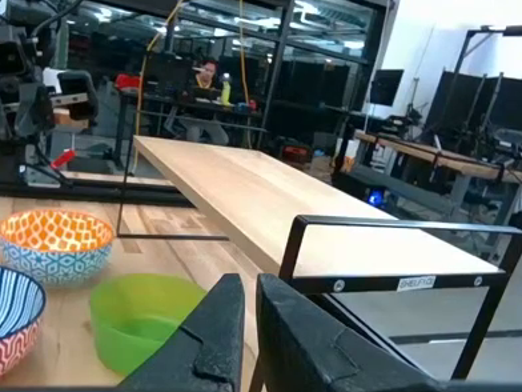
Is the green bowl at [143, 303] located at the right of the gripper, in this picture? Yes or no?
no
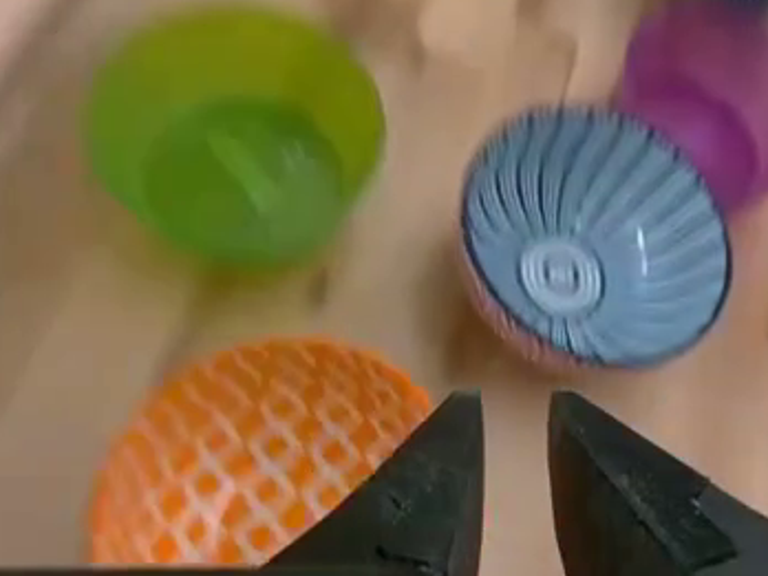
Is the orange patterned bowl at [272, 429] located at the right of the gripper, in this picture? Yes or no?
no
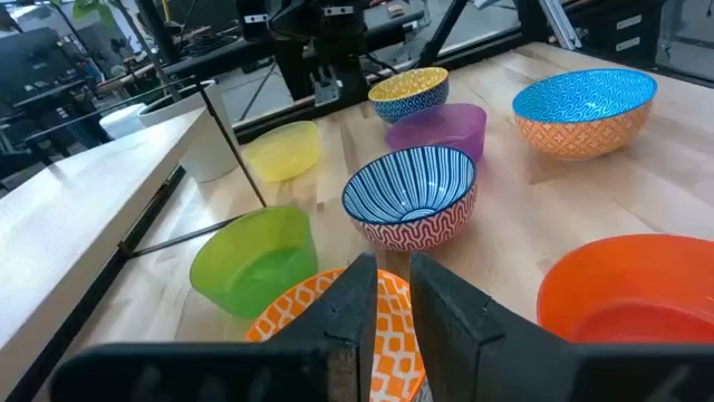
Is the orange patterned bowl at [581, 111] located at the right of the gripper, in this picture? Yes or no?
yes
